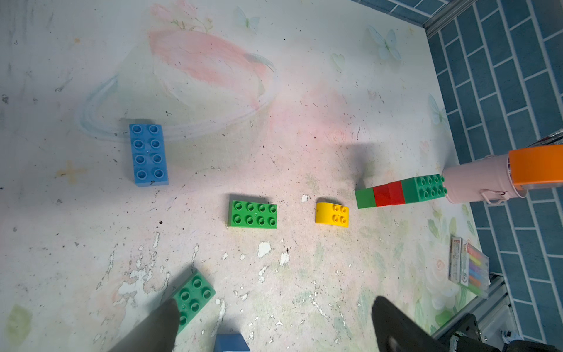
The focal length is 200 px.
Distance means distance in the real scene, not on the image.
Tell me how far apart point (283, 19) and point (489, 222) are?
0.75 m

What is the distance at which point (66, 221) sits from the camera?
0.20m

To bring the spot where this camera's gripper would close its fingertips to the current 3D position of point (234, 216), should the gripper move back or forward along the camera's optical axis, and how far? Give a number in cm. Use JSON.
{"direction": "forward", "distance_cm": 15.3}

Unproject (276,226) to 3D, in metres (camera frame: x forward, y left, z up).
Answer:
(0.272, -0.002, -0.050)

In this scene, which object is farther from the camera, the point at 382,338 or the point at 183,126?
the point at 183,126

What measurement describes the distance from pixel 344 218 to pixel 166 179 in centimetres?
26.1

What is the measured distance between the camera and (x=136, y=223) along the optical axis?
222 millimetres

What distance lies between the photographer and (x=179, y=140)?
0.831 feet

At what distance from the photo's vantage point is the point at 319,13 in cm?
40.4

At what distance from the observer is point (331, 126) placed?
0.37m

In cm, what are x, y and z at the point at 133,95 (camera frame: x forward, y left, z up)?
(23.9, 17.2, 10.5)

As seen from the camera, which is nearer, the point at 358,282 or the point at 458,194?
the point at 358,282

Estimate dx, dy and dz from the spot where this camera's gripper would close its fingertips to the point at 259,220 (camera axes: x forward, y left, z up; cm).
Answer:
(16.7, 2.1, 1.0)

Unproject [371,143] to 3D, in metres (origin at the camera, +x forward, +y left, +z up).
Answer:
(0.410, -0.199, 0.087)

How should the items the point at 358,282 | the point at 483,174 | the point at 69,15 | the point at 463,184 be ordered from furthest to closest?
the point at 463,184 → the point at 483,174 → the point at 358,282 → the point at 69,15

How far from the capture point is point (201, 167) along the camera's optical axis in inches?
10.24

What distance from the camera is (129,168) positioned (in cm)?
22.6

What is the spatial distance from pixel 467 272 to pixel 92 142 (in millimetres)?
729

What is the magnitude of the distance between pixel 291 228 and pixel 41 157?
292 millimetres

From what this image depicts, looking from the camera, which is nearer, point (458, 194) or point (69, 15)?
point (69, 15)

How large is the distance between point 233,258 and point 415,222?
0.40 meters

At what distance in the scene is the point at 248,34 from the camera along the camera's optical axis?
322 millimetres

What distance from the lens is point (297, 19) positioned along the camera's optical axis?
0.38 metres

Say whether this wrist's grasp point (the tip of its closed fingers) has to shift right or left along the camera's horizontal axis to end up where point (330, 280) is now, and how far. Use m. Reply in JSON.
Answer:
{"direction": "right", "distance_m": 0.088}

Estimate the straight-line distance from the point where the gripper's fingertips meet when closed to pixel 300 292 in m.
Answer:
0.22

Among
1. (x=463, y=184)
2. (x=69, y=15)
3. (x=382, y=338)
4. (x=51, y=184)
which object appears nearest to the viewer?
(x=382, y=338)

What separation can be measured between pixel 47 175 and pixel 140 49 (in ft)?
0.56
